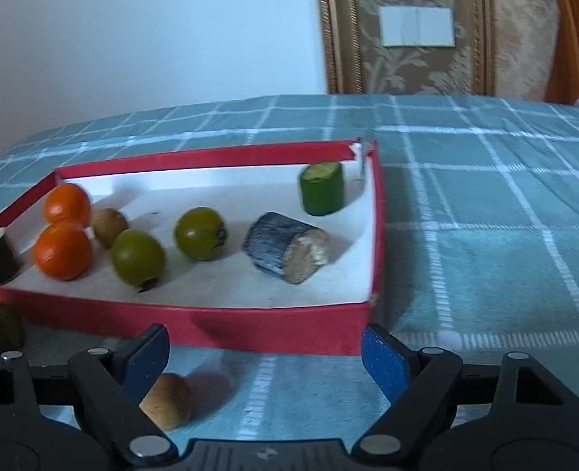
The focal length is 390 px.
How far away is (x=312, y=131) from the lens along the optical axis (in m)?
0.446

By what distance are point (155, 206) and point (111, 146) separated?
0.254 m

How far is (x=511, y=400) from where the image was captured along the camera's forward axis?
0.066 m

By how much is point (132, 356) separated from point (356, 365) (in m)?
0.110

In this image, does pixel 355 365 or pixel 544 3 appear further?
pixel 544 3

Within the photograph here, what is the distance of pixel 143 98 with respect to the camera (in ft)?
2.779

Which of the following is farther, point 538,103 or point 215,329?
point 538,103

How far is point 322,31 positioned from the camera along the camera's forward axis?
2.362 feet

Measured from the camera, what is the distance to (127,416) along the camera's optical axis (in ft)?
0.203

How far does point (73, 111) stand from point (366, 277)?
0.910 meters

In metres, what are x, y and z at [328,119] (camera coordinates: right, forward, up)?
(0.050, 0.489, 0.148)

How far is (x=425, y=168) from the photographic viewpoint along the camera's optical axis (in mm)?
343

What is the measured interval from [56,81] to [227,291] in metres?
0.881

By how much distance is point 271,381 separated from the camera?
17.3 centimetres

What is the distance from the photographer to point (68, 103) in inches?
32.55

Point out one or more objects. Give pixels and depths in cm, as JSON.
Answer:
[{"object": "brown fruit", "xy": [166, 400], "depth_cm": 14.4}, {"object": "red-rimmed white tray", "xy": [249, 333], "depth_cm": 17.5}]

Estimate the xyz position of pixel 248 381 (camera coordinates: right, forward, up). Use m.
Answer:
(-0.019, 0.174, -0.068)
